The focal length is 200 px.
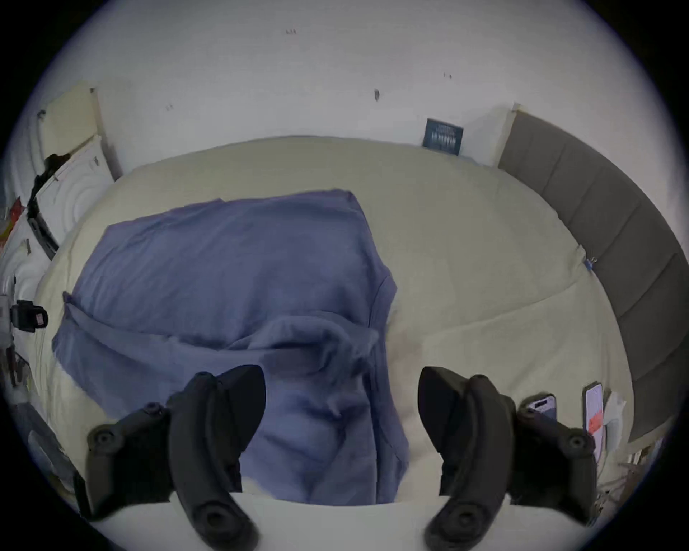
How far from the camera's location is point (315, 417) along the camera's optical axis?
0.519ft

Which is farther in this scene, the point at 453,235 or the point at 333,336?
the point at 453,235

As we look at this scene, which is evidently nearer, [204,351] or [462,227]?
[204,351]

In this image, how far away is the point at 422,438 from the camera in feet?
0.446

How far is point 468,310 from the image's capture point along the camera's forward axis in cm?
21.5

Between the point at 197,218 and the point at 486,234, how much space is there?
53.1cm

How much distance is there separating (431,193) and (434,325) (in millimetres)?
301

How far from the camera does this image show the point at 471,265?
10.16 inches

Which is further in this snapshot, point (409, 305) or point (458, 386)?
point (409, 305)

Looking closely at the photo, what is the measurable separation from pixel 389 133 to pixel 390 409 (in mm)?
916

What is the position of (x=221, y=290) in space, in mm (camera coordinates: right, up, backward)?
(-161, -19, -237)

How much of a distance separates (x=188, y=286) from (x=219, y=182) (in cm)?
29.6

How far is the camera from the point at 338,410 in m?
0.164

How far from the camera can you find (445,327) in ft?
0.664

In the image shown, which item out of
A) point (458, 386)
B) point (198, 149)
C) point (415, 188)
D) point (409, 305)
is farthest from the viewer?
point (198, 149)

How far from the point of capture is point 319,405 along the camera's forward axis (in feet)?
0.539

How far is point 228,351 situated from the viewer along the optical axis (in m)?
0.193

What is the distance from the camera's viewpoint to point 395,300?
221 millimetres

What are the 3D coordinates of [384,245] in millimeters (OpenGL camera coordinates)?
(54, 42, -274)

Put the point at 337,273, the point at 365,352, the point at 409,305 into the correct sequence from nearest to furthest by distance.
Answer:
1. the point at 365,352
2. the point at 409,305
3. the point at 337,273

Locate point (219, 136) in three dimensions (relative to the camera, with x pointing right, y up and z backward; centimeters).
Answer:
(-58.3, 64.8, -68.1)

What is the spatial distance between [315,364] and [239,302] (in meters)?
0.121

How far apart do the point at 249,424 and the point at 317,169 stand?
18.91 inches
